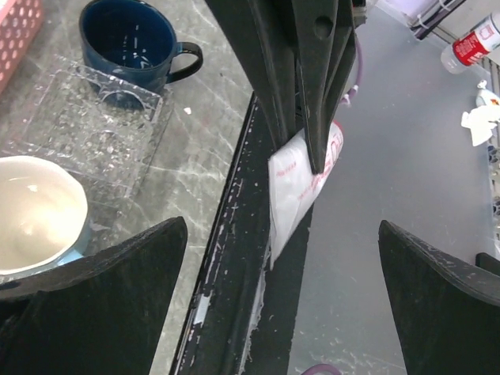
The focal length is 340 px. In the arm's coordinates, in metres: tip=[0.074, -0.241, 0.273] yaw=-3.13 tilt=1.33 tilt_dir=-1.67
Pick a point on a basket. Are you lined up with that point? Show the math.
Basket: at (1, 40)
Going straight down, the gripper lands at: (276, 230)
Offset right in the picture ~ -0.202 m
Offset up in the picture ~ 0.200 m
Picture right, in the arm's axes = (cos(yaw), sin(yaw)) = (cos(-3.13), sin(-3.13)) = (-1.000, -0.012)
Picture up, in the arm's axes = (-sin(yaw), cos(yaw)) = (0.012, -1.000)
Move = offset right * picture right + offset up * picture up = -0.202 * (-1.000, -0.012) + 0.200 * (0.012, -1.000) = (0.204, -0.198) m
New position = tip + move = (0.074, -0.241) + (0.204, -0.198) = (0.278, -0.439) m
Length of the move = sqrt(0.204**2 + (-0.198)**2) = 0.284 m
Lined up (within 0.02 m)? 0.284 >= 0.02, so no
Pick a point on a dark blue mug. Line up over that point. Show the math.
Dark blue mug: at (131, 47)
Going straight down, the gripper lands at: (276, 230)
Offset right in the picture ~ -0.104 m
Offset up in the picture ~ 0.272 m
Picture right, in the arm's axes = (cos(yaw), sin(yaw)) = (cos(-3.13), sin(-3.13)) = (-1.000, -0.012)
Picture up, in the arm's axes = (-sin(yaw), cos(yaw)) = (0.012, -1.000)
Move = offset right * picture right + offset up * picture up = -0.104 * (-1.000, -0.012) + 0.272 * (0.012, -1.000) = (0.107, -0.271) m
New position = tip + move = (0.074, -0.241) + (0.107, -0.271) = (0.181, -0.512) m
Length of the move = sqrt(0.107**2 + (-0.271)**2) = 0.291 m
Lined up already (within 0.02 m)? 0.291 >= 0.02, so no
